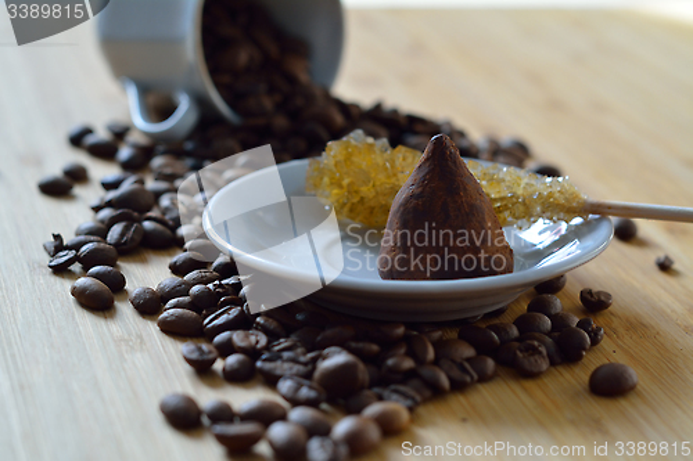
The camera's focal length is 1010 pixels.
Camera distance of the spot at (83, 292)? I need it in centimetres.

29.4 centimetres

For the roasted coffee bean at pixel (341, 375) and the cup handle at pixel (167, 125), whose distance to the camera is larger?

The cup handle

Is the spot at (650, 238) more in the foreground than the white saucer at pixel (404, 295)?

No

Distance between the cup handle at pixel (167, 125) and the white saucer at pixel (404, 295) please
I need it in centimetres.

17.7 centimetres

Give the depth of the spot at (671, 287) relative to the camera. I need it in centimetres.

32.8 centimetres

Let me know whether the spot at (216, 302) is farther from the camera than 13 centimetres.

Yes

